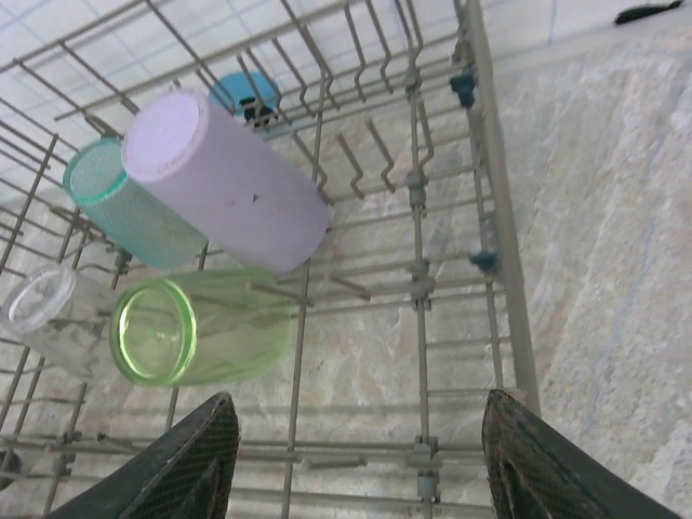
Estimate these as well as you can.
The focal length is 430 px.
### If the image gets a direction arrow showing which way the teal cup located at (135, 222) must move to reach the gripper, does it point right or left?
right

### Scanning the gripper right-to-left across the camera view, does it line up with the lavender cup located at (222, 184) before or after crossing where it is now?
after

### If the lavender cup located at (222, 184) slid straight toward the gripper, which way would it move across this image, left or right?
right

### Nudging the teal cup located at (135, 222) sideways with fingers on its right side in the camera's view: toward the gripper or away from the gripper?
away from the gripper

